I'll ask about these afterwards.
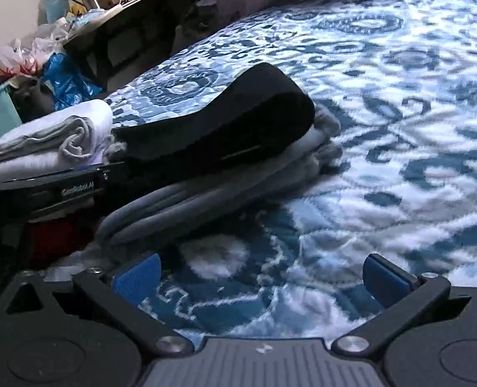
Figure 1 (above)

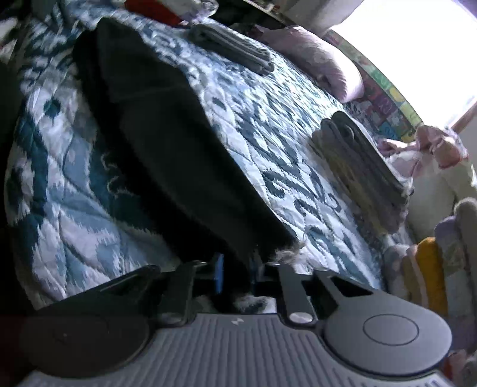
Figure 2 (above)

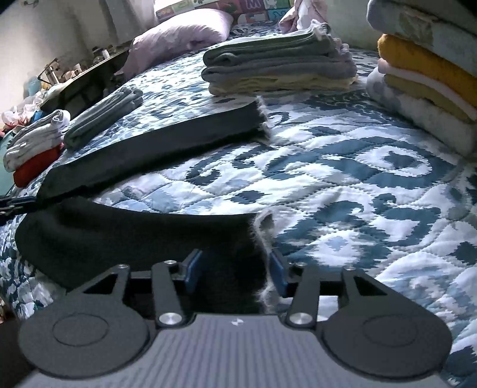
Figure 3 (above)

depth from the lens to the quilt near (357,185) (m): 0.184
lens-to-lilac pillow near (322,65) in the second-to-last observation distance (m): 1.025
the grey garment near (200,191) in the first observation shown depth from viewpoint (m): 0.260
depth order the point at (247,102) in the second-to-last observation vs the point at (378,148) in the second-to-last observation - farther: point at (378,148) in the second-to-last observation
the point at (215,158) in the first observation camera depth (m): 0.261
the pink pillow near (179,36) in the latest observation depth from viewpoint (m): 0.938
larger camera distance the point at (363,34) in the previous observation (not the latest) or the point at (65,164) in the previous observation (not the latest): point at (363,34) in the previous observation (not the latest)
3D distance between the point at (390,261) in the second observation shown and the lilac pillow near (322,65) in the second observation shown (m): 1.141
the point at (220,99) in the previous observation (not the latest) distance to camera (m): 0.325
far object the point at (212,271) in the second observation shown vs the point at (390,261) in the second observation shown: point at (390,261) in the second observation shown
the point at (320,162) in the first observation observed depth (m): 0.275
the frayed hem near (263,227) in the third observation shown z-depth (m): 0.164
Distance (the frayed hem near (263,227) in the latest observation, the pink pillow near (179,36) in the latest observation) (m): 1.258
